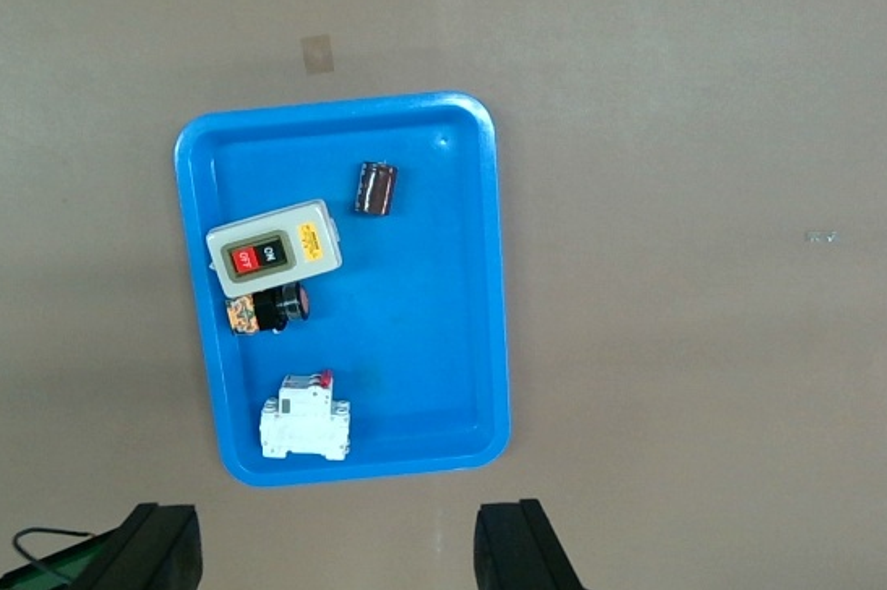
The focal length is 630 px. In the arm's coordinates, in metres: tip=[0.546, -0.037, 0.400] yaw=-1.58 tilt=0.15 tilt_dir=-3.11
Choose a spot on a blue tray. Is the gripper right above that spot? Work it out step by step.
Blue tray: pixel (407, 324)
Going straight down, the gripper lands at: (362, 261)
Offset right in the picture ≈ 0.040 m
Offset up in the picture ≈ -0.060 m
Picture right, in the arm's axes = (cos(yaw), sin(yaw)) = (cos(-1.58), sin(-1.58)) = (-0.009, -1.000)
Picture up, in the arm's axes = (-sin(yaw), cos(yaw)) = (1.000, -0.009)
Move = offset right · picture right + offset up · picture up = 0.040 · (-0.009, -1.000) + (-0.060) · (1.000, -0.009) = (-0.060, -0.039) m
New position = tip + move = (0.546, -0.037) + (-0.060, -0.039) = (0.486, -0.076) m
Length of the move = √((-0.060)² + (-0.039)²) = 0.072 m
Lined up (within 0.02 m)? 0.072 ≥ 0.02, so no
